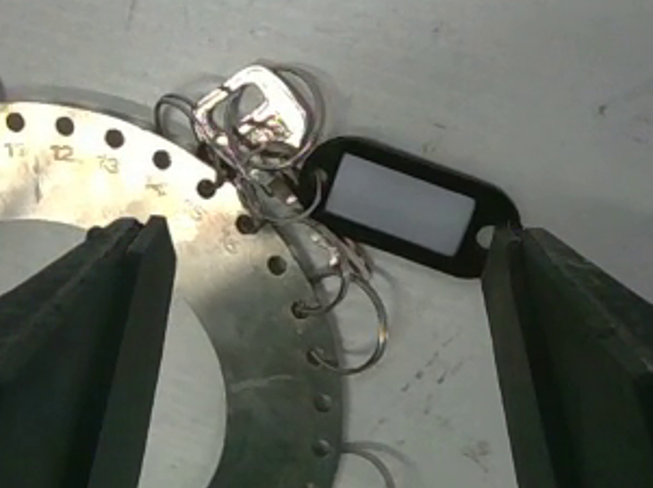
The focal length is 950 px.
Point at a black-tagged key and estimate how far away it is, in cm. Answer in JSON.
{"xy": [406, 204], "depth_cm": 20.2}
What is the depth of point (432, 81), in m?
0.20
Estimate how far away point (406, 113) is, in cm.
20.1
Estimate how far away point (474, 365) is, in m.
0.21
